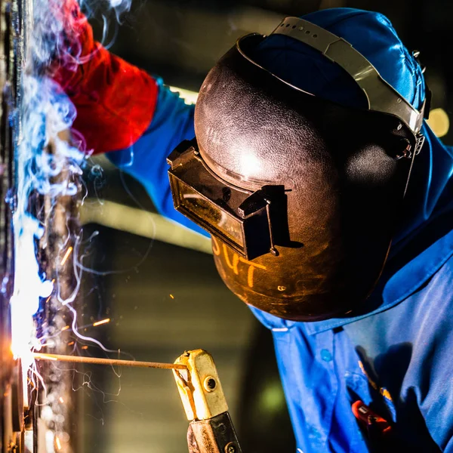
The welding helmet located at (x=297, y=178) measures 241 millimetres across.
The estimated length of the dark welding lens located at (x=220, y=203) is 139 millimetres.
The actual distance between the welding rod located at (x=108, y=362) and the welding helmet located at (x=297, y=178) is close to 261 millimetres.
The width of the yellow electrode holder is 44 millimetres.
